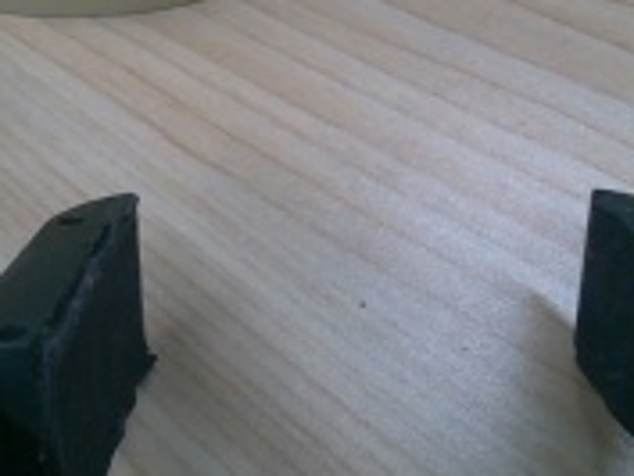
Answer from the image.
Give me the depth of the spot at pixel x=234, y=23. Measure in m. Tell me briefly.
Looks like 0.134 m.
How far does the spot at pixel x=506, y=41 lie from the point of view of this shot? Measure in m. Tell me briefly.
Roughly 0.133 m.
Tell me which of the spot at pixel x=112, y=327 and the spot at pixel x=209, y=427 sits nearer to the lens. Answer in a sentence.
The spot at pixel x=112, y=327 is in front.
At what distance from the camera does the spot at pixel x=148, y=134 appear? Measure in m. Tell me briefly.
Depth: 0.123 m.
What's the range from the camera to the spot at pixel x=94, y=155? Measure in m. Tell me briefly.
Looks like 0.121 m.
Find the distance between the spot at pixel x=291, y=277 and the camera. Measure in m. Answer in a sentence.
Its depth is about 0.112 m.
What's the 3D distance the spot at pixel x=291, y=277 to the spot at pixel x=506, y=41? Measure in m. Tell me briefly.
roughly 0.058 m
